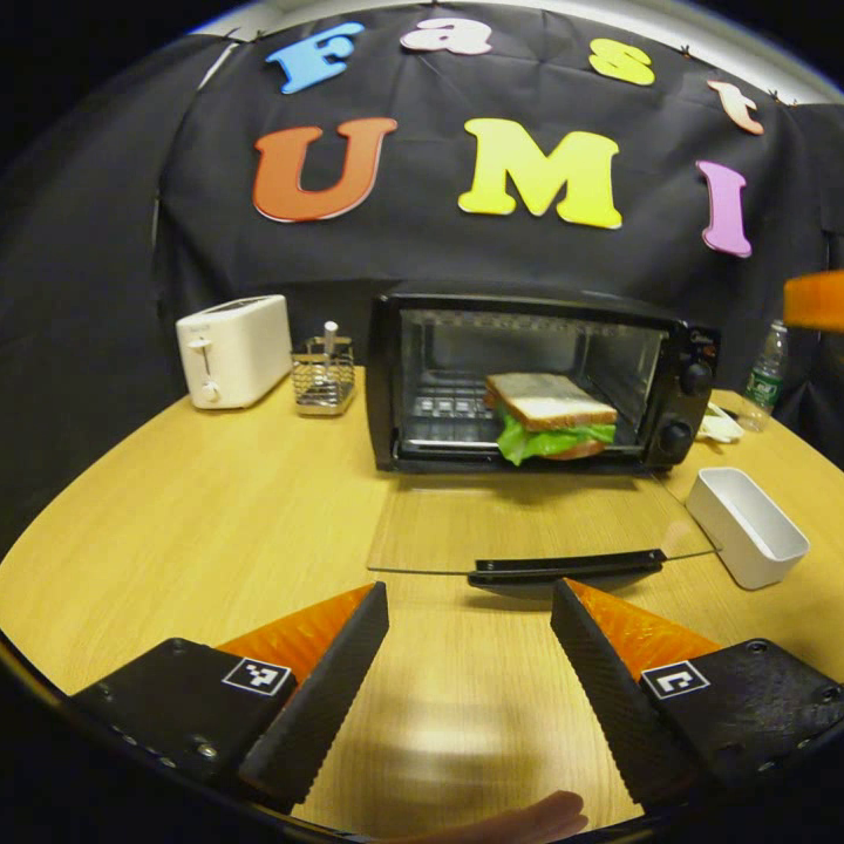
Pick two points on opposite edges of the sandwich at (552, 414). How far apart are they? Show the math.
Physical span ≈ 10.6 cm
Endpoints: (500, 420), (613, 408)
Span in pixels = √((613 - 500)² + (420 - 408)²) = 114 px
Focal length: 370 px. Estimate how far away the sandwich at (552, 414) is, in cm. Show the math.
Distance = focal length × physical span / span in pixels = 370 × 10.6 / 114 = 34.4 cm
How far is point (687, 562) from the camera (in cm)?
26.0
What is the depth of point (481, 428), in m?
0.38
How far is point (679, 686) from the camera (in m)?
0.06
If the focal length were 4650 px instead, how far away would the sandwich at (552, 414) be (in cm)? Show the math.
Distance = focal length × physical span / span in pixels = 4650 × 10.6 / 114 = 432.4 cm
